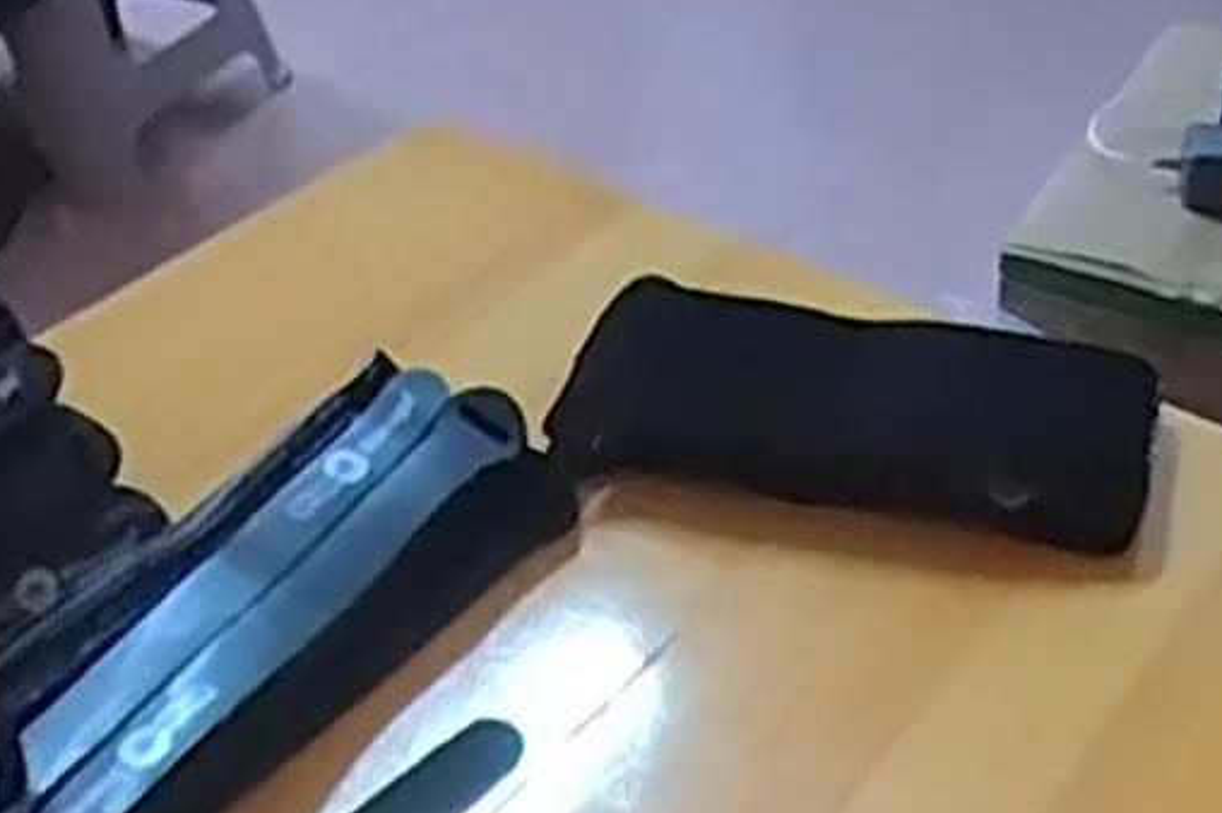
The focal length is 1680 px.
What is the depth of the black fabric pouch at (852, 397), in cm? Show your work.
Opposite edges: (571, 369), (1153, 455)
True span ≈ 20.6 cm
Span in pixels = √((1153 - 571)² + (455 - 369)²) = 588 px
Distance from the camera = focal length · true span / span in pixels = 1680 · 20.6 / 588 = 58.9 cm
